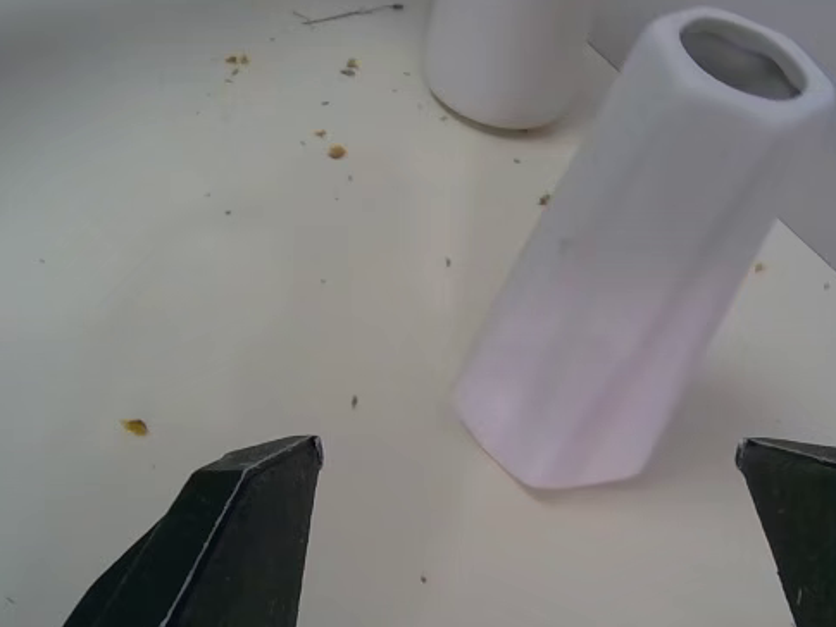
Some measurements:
Q1. How far does the empty vase seen at x=642, y=271 extend at its longest? Tell me briefly.
A1. Looks like 150 mm.

Q2. Could a parallel gripper set to 100 mm close around the empty vase seen at x=642, y=271? (yes/no)
A2. Yes.

Q3. How far does the empty vase seen at x=642, y=271 lie from the point of view of this shot? Tell me briefly.
A3. 169 mm from the camera.

